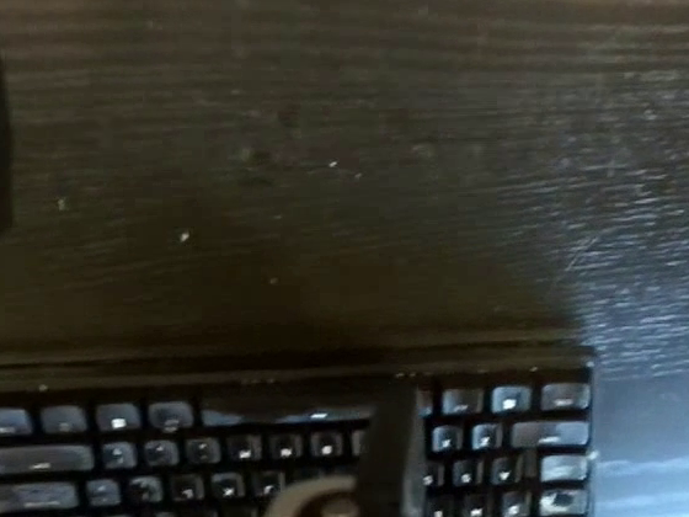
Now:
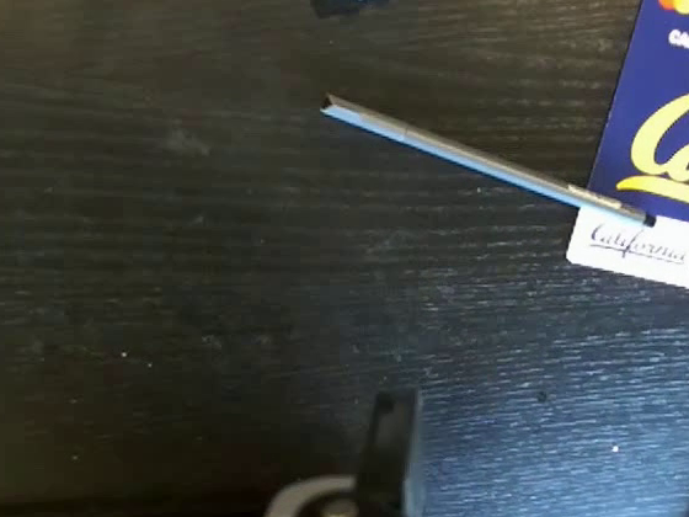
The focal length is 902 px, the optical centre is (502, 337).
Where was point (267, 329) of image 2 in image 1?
[481, 137]
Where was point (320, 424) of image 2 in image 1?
[525, 246]
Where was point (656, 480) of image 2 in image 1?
out of view
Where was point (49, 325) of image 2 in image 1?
[261, 129]
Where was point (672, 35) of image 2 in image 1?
out of view
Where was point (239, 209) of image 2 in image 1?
[464, 0]
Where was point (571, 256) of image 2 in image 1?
out of view
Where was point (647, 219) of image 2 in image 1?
out of view
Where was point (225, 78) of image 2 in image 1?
out of view
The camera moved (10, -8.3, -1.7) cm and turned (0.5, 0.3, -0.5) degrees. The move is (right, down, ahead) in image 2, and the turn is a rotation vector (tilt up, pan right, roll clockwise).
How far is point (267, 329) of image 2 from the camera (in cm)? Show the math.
Same point in image 1: (481, 137)
Lens distortion: small
Corrected for the turn = (481, 137) rotated by (-0.5, -0.3, 0.5) degrees = (478, 145)
Parallax in x = 478 - 267 = 211 px
Pixels from centre = 478 - 502 = -24 px
Depth = (focal length · move right - pixels from centre · move ahead) / parallax = (902 · 10 - (-24) · (-1.7)) / 211 = (9020 - 40.8) / 211 = 8979.2 / 211 = 42.6 cm
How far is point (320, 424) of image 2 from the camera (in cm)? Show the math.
Same point in image 1: (525, 246)
Lens distortion: small
Corrected for the turn = (525, 246) rotated by (-0.5, -0.3, 0.5) degrees = (521, 254)
Parallax in x = 521 - 320 = 201 px
Pixels from centre = 521 - 502 = 19 px
Depth = (focal length · move right - pixels from centre · move ahead) / parallax = (902 · 10 - 19 · (-1.7)) / 201 = (9020 - (-32.3)) / 201 = 9052.3 / 201 = 45.0 cm
